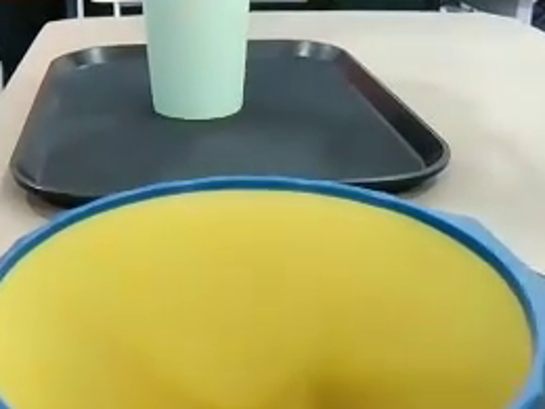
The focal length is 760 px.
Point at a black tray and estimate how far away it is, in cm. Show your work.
Pixel: (319, 120)
Edges: (24, 129), (411, 112)
Span in the image = √((411 - 24)² + (129 - 112)²) = 387 px
True span ≈ 25.9 cm
Distance = focal length · true span / span in the image = 760 · 25.9 / 387 = 50.9 cm
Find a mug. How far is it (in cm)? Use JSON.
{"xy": [263, 389], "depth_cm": 14.0}
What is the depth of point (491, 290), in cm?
10.6
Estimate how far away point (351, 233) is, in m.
0.12
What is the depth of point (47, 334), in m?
0.11
